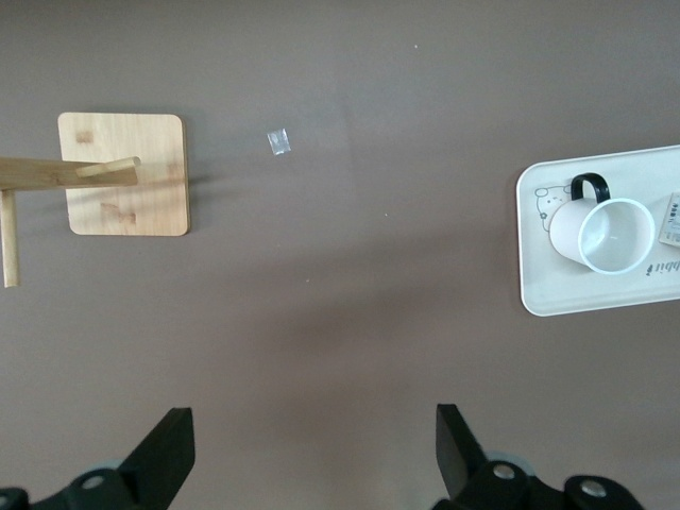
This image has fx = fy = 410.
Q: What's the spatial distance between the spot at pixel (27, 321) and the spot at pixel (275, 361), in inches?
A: 14.4 inches
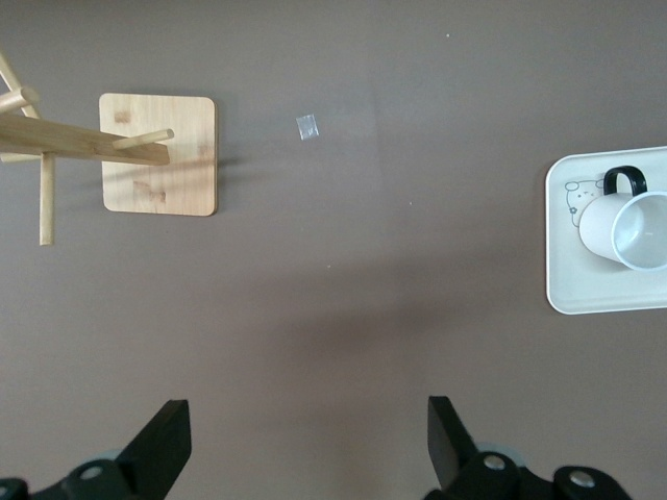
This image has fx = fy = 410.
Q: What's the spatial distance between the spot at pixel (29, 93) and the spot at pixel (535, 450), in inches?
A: 28.6 inches
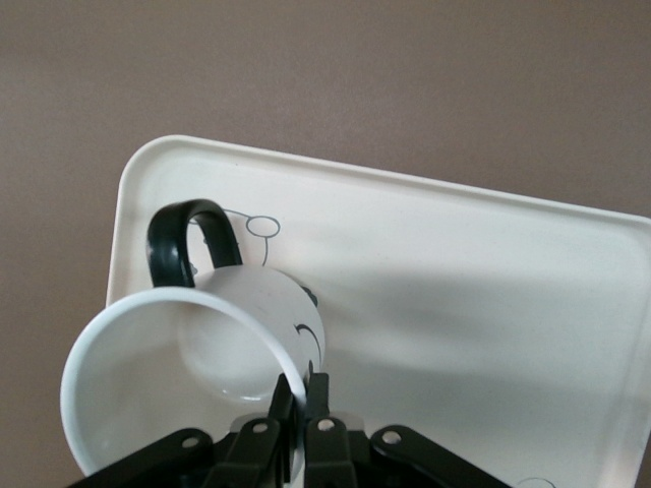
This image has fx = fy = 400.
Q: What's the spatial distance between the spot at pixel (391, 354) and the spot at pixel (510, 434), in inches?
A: 3.3 inches
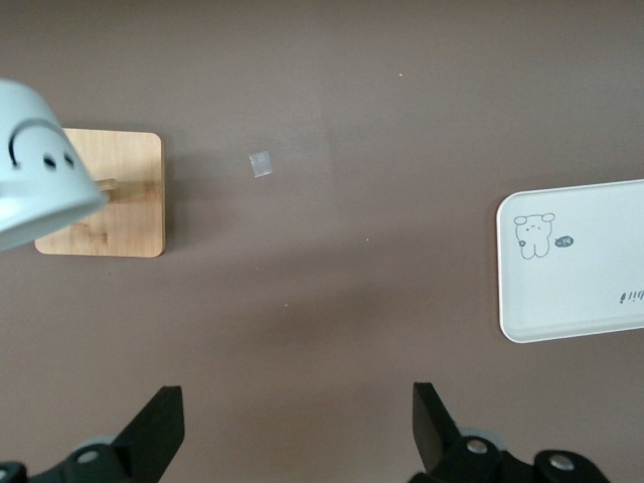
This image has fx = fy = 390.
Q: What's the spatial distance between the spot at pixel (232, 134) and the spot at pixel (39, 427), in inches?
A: 19.2 inches
